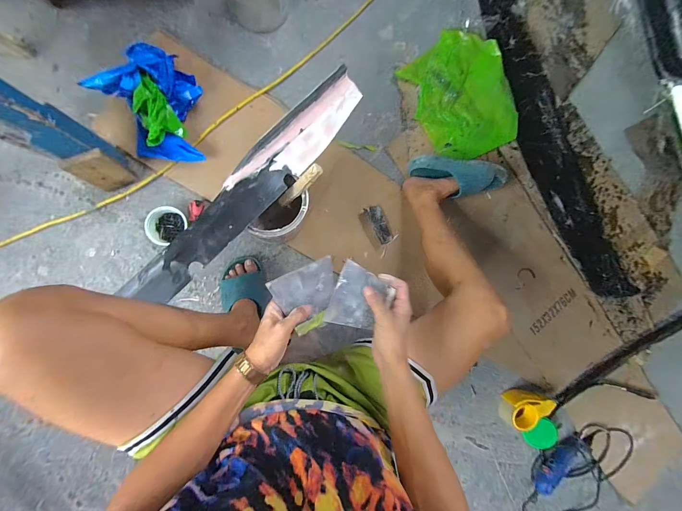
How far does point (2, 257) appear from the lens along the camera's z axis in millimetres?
707

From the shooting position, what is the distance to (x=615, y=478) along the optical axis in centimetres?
93.0

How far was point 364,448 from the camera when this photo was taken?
377 millimetres

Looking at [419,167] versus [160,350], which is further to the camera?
[419,167]

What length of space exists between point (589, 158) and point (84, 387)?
1.376m

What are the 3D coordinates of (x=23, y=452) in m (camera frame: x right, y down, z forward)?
(-0.755, 0.468, 0.697)

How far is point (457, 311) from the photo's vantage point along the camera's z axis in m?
0.554

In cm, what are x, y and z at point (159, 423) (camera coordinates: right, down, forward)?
(-24.5, 22.7, 39.5)

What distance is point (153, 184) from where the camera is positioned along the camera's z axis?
0.757 m

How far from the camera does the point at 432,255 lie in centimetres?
65.8

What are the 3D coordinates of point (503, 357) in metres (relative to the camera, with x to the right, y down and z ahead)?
(0.496, 0.310, 0.894)

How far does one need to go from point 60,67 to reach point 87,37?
10.6 cm

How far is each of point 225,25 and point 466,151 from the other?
0.770 metres

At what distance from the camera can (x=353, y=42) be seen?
86.8 centimetres

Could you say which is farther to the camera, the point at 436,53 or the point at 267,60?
the point at 436,53

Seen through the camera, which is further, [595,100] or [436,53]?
[595,100]

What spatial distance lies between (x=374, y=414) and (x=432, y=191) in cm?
55.6

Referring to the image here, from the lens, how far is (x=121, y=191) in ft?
2.444

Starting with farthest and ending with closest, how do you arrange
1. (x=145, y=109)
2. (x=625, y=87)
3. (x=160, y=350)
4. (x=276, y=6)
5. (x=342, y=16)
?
(x=625, y=87) > (x=342, y=16) > (x=276, y=6) > (x=145, y=109) > (x=160, y=350)

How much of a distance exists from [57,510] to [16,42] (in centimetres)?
114.6

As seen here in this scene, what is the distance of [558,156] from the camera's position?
964 millimetres

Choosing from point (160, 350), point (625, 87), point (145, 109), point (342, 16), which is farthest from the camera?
point (625, 87)

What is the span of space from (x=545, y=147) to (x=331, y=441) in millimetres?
1089
